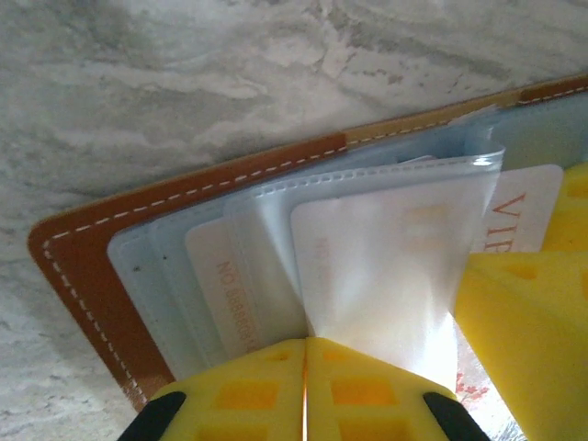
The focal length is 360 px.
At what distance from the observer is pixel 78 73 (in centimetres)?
5.4

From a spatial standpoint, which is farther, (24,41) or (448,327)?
(448,327)

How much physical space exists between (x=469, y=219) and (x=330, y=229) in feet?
0.095

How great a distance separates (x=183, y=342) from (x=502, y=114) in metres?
0.086

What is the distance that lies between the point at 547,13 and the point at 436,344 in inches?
3.14

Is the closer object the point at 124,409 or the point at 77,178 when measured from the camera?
the point at 77,178

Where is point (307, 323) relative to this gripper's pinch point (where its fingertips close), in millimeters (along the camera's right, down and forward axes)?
(1, -11, -7)

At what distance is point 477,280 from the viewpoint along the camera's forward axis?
0.074 metres

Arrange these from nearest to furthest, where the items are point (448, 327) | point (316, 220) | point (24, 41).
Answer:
point (24, 41), point (316, 220), point (448, 327)

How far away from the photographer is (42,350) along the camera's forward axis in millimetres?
76

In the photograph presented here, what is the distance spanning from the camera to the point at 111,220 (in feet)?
0.208

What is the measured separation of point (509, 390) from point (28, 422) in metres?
0.107

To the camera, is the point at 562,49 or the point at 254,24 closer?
the point at 254,24

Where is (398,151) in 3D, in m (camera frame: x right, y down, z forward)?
(0.020, -0.014, 0.073)

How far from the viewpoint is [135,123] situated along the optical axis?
0.196 feet

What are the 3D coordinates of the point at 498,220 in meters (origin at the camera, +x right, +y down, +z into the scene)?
(0.043, 0.000, 0.077)

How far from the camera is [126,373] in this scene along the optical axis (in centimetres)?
8.1

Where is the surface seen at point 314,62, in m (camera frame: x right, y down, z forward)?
(0.003, -0.028, 0.064)

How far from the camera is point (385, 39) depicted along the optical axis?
6.6 centimetres

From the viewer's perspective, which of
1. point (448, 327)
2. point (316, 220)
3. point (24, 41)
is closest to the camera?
point (24, 41)

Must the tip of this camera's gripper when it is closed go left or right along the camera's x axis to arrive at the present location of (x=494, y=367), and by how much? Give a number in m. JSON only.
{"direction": "right", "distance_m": 0.039}

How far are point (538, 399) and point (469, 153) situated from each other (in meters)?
0.048

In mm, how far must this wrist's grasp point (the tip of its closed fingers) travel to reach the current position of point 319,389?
30

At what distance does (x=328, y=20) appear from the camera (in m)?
0.061

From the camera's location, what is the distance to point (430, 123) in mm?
76

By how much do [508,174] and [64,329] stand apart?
0.097 metres
